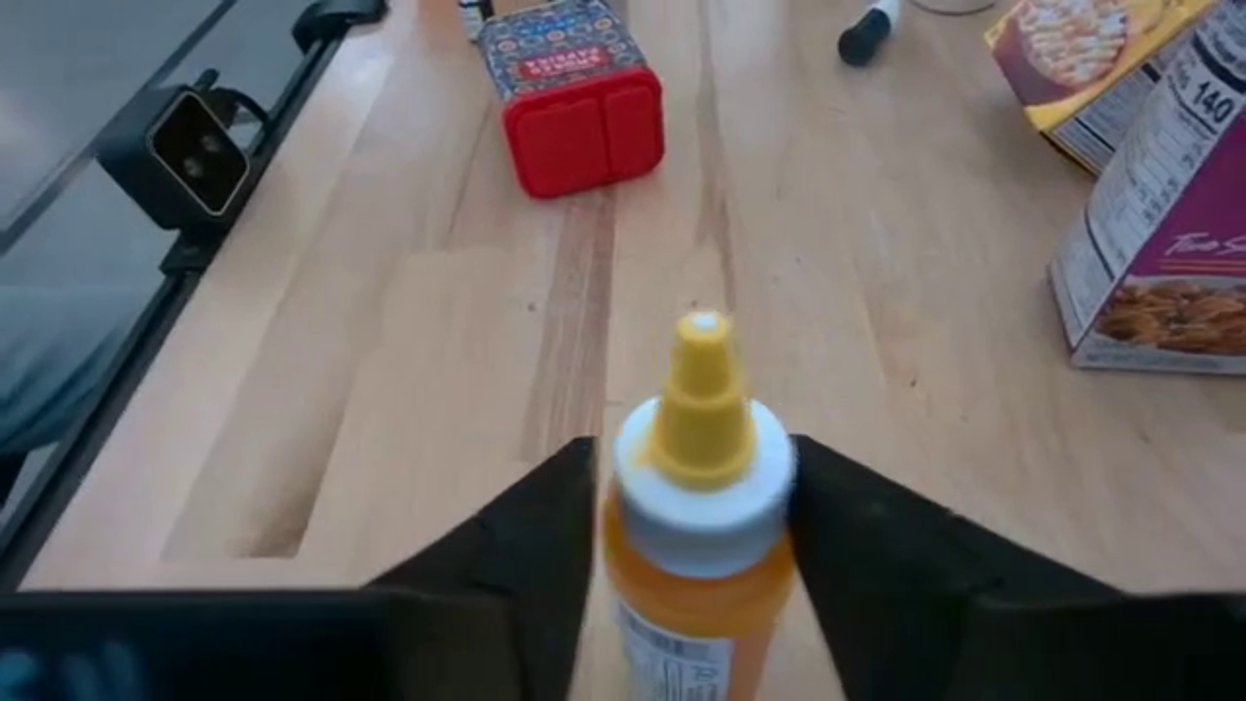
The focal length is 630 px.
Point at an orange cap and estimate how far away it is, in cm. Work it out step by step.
Position in the image: (703, 439)
Edge pixels: (664, 391), (749, 411)
Span in the image = sqrt((749 - 664)^2 + (411 - 391)^2) = 87 px
Actual span ≈ 1.2 cm
Depth = focal length * actual span / span in the image = 630 * 1.2 / 87 = 8.7 cm
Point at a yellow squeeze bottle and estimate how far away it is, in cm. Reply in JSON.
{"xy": [694, 518], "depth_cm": 8.8}
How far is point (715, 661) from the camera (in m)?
0.11
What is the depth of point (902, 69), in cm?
31.1
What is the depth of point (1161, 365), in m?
0.19
